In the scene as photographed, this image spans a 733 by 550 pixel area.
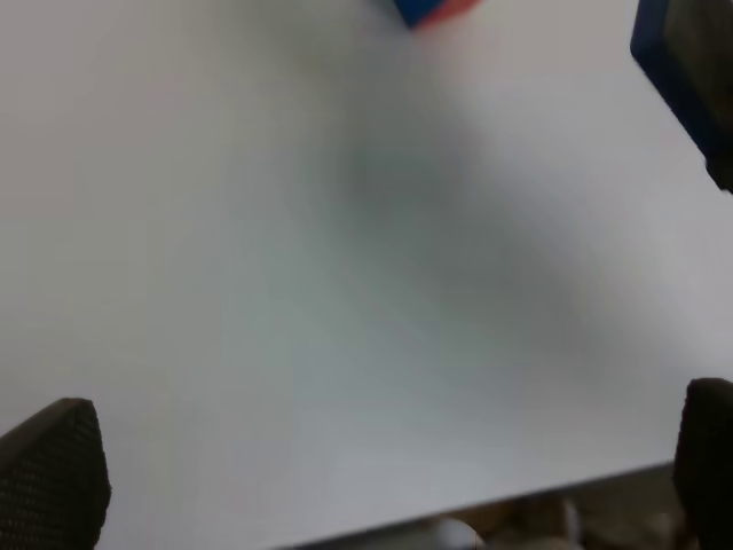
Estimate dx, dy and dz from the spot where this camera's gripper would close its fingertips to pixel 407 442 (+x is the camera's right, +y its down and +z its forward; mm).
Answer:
(16, 62, 255)

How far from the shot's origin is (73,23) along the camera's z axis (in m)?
0.347

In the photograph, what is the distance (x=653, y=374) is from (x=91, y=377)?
14.12 inches

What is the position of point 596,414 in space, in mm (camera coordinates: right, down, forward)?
(144, 88, 447)

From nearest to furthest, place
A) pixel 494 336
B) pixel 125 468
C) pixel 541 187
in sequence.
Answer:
pixel 125 468 → pixel 494 336 → pixel 541 187

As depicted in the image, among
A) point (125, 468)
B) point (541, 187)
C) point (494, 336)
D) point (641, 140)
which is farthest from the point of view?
point (641, 140)

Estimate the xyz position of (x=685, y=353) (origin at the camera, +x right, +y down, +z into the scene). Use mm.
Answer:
(223, 55, 498)

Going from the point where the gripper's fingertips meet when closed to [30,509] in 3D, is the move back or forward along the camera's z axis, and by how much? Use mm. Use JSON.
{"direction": "back", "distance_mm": 23}

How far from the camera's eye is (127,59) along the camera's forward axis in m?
0.355

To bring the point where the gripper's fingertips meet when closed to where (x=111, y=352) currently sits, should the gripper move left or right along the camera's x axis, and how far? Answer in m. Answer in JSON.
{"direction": "left", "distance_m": 0.119}

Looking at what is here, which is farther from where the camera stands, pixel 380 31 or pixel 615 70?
pixel 615 70

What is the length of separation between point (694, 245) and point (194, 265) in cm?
37.9

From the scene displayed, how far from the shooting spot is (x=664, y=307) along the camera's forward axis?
0.498 metres

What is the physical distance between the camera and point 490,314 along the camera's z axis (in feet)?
1.387

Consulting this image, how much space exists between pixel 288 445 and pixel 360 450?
0.132 feet

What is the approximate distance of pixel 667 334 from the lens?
49.3cm

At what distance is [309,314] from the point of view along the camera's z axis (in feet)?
1.195

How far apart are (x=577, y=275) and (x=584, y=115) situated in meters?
0.122

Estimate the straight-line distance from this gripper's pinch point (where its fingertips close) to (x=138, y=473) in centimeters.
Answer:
22.2

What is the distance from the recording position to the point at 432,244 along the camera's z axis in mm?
414

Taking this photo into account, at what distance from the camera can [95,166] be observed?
33.2 cm

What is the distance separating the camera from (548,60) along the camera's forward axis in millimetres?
498

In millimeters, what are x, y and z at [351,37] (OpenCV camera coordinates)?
(-11, -144, 424)

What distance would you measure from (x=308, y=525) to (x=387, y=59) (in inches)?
10.77

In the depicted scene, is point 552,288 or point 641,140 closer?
point 552,288

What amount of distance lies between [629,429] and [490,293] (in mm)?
134

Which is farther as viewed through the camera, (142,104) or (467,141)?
(467,141)
